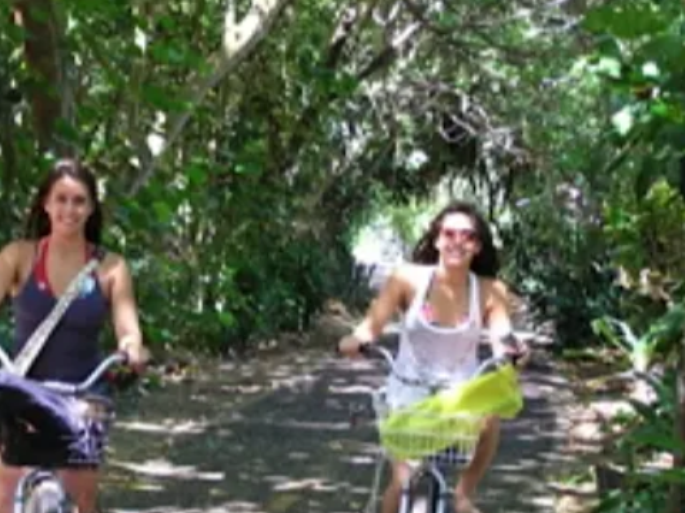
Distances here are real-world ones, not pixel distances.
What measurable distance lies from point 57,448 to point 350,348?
135cm

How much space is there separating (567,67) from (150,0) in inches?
510

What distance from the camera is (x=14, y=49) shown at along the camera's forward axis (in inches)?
519

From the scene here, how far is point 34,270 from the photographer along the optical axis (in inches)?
261

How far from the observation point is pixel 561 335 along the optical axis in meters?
26.6

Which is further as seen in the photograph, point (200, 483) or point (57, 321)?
point (200, 483)

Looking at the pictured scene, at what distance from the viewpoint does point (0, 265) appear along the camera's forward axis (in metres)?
6.67

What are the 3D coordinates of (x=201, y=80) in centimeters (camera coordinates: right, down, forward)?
(-131, -164, 1617)

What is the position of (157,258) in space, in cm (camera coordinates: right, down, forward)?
(-177, 2, 1657)

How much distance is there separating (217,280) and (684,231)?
6.50 m

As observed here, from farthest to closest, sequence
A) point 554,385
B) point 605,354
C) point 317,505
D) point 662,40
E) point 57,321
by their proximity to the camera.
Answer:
point 605,354
point 554,385
point 317,505
point 662,40
point 57,321

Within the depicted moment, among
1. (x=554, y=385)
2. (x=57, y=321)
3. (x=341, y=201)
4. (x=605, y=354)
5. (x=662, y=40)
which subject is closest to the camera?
(x=57, y=321)

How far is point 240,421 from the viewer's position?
15342 millimetres

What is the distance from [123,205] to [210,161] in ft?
29.1

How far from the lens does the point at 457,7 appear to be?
23273 mm

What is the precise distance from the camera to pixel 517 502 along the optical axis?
10969 millimetres

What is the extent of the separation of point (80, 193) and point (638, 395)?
35.6ft

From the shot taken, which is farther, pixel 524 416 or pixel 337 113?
pixel 337 113

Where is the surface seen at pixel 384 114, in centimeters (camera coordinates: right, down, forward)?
(72, -244, 3006)

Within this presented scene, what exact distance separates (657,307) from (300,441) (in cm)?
340

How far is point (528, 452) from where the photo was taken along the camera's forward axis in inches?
545

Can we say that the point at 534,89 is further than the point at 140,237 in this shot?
Yes

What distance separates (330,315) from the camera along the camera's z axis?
101ft
